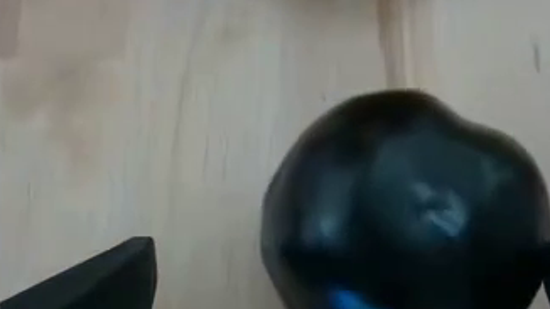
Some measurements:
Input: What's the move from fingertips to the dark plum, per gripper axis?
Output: Right 0.3 inches / up 0.6 inches / back 0.7 inches
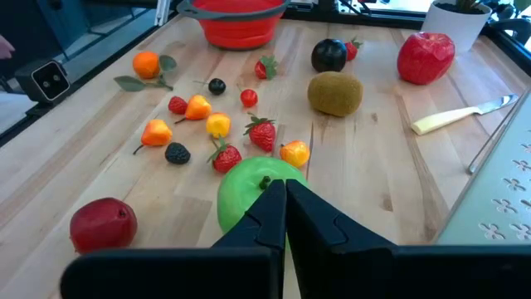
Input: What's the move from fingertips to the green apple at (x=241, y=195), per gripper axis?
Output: Left 1.1 inches / down 1.8 inches / forward 2.9 inches
